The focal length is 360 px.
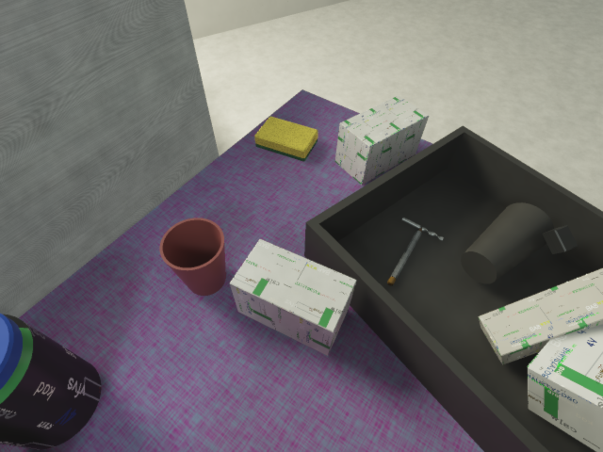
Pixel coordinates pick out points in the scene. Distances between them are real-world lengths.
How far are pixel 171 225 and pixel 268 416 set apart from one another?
0.937 ft

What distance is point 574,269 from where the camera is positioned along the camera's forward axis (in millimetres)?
471

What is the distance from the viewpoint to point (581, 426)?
321 mm

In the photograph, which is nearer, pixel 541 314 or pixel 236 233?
pixel 541 314

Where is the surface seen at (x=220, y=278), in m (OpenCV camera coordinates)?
(-0.097, 0.062, 0.427)

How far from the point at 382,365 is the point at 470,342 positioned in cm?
10.8

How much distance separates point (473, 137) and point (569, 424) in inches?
14.37

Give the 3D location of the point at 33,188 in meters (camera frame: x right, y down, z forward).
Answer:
(-0.512, -0.071, 0.683)

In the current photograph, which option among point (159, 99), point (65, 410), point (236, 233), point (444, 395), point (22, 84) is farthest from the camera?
point (159, 99)

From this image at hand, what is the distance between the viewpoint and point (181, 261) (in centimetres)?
43.3

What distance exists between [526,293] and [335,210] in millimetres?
263

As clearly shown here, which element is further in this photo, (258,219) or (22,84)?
(22,84)

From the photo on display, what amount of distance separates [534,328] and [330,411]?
0.739ft

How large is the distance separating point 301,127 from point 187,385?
42.3 centimetres

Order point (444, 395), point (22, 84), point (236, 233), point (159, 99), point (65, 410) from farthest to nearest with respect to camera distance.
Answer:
point (159, 99), point (22, 84), point (236, 233), point (444, 395), point (65, 410)

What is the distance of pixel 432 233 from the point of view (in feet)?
1.633

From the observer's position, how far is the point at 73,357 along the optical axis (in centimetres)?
34.2

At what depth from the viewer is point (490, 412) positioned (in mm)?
306

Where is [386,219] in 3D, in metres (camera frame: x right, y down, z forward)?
(0.123, -0.009, 0.516)

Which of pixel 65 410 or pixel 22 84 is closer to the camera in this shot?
pixel 65 410

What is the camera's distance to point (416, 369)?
378 millimetres

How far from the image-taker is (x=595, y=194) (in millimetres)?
1810

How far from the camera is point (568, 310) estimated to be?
14.09 inches
